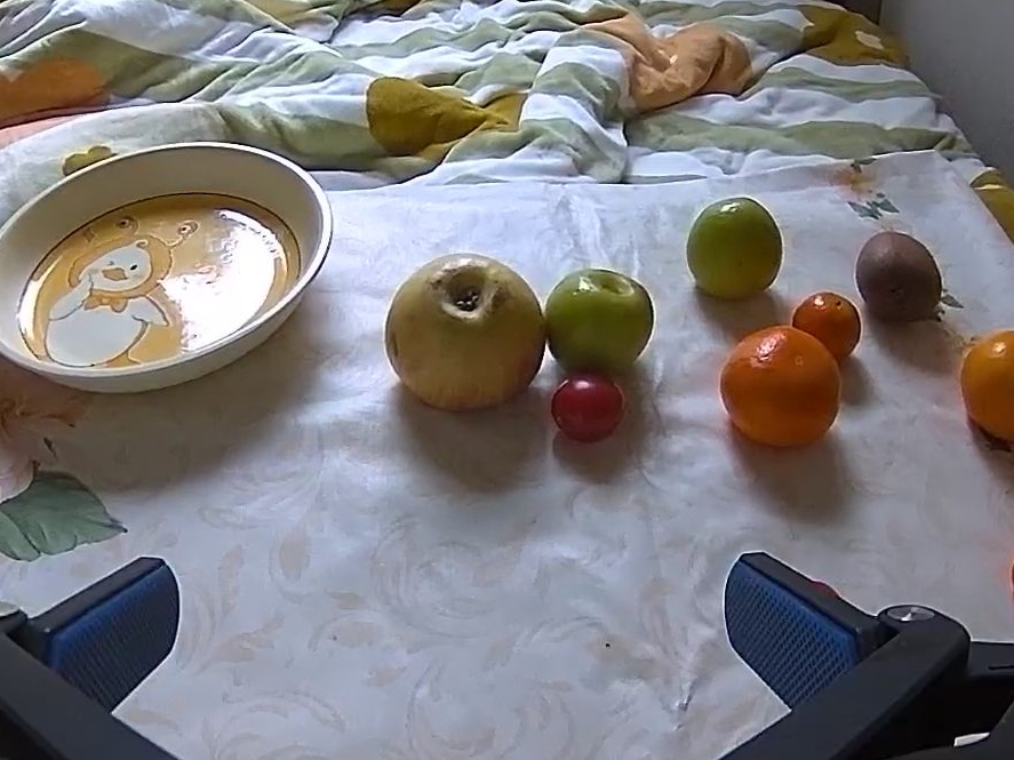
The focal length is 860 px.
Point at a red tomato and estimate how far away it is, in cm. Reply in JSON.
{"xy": [587, 404], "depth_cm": 35.8}
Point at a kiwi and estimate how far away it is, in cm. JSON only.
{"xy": [897, 276], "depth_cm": 40.5}
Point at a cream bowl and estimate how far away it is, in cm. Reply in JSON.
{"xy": [231, 172], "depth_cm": 47.7}
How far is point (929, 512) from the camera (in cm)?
33.9
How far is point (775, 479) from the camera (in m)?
0.354
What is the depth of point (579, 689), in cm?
28.9
